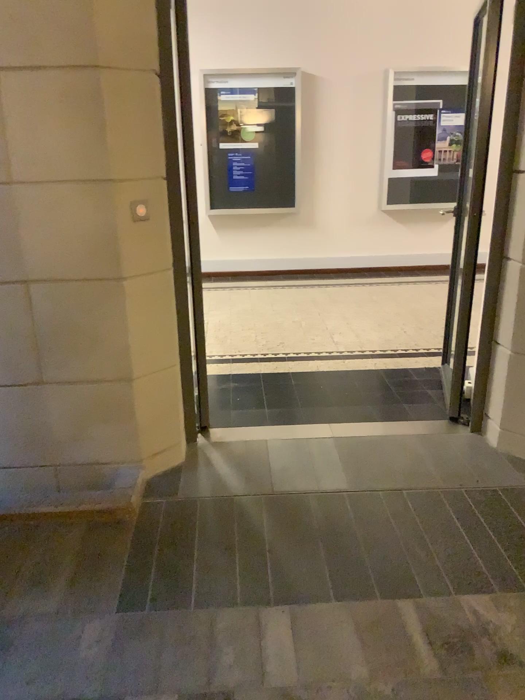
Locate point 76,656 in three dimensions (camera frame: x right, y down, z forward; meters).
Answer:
(-0.55, 0.94, 1.73)

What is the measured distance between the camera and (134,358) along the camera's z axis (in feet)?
8.19

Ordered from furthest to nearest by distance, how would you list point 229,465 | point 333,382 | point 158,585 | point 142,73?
point 333,382, point 229,465, point 142,73, point 158,585

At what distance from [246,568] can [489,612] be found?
818 millimetres

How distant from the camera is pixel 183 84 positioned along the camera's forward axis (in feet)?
8.32

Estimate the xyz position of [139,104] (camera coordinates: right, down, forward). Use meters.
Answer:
(-0.47, -0.92, 2.24)

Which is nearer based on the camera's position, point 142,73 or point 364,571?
point 364,571

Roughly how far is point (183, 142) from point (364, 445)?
169 centimetres

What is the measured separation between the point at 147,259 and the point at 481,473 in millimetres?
1751

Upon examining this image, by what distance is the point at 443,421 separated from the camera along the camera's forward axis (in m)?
3.17

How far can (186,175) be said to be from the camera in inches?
104

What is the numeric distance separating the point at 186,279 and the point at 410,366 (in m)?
1.89

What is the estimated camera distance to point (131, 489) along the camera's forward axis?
2518 mm

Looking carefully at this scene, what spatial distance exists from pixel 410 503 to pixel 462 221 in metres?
1.38

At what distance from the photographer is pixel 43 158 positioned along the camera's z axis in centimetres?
218

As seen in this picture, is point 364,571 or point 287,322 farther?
point 287,322

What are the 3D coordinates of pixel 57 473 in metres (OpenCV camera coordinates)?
(-0.91, 0.58, 2.59)

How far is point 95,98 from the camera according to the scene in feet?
7.00

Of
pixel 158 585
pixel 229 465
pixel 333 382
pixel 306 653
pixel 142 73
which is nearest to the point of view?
pixel 306 653

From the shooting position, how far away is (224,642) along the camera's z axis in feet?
5.83

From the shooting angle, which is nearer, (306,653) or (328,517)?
(306,653)

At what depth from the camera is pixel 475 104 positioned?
8.71 ft

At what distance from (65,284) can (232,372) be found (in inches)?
67.2
